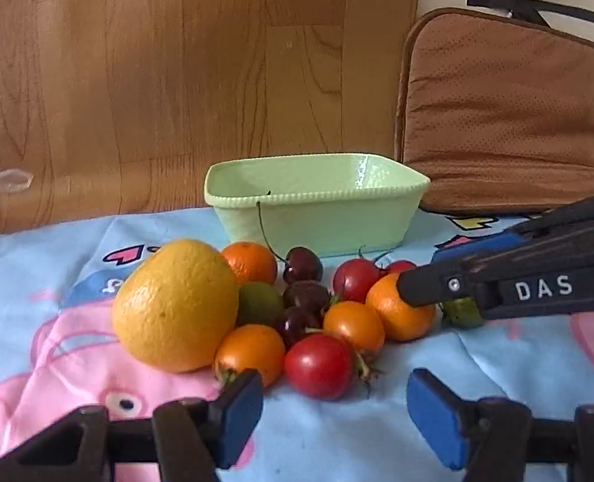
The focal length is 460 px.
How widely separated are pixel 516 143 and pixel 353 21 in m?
0.270

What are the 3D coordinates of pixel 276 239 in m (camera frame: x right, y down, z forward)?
(-0.015, -0.001, 0.330)

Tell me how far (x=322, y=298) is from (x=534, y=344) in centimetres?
12.1

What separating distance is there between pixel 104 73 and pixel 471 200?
0.426 metres

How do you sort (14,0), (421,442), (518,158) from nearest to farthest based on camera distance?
(421,442)
(14,0)
(518,158)

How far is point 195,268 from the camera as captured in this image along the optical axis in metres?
0.205

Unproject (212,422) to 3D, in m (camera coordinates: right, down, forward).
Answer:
(-0.020, 0.041, 0.098)

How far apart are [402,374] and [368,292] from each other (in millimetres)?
51

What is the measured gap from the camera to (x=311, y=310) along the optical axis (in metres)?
0.241

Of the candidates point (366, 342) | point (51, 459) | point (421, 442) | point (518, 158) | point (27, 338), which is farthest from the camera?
point (518, 158)

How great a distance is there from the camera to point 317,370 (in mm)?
189

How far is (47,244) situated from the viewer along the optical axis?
40.1 centimetres

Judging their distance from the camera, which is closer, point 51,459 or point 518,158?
point 51,459

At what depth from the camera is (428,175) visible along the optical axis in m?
0.542

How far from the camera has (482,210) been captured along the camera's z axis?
1.388 ft

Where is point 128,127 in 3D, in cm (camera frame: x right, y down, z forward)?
(-19.7, -13.3, 49.4)

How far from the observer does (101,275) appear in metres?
0.329

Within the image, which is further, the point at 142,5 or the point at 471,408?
the point at 142,5

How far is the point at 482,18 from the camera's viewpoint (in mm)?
491

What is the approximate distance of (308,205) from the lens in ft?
1.035

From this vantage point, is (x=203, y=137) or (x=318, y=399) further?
(x=203, y=137)

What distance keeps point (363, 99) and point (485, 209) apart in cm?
20.5

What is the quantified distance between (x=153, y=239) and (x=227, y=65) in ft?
0.721
